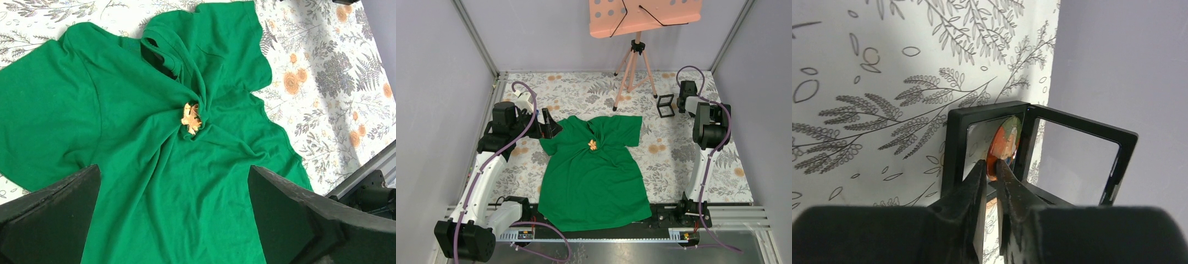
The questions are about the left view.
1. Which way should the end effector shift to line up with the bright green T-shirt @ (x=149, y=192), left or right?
left
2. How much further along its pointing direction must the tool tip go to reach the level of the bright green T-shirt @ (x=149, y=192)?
9.0 centimetres
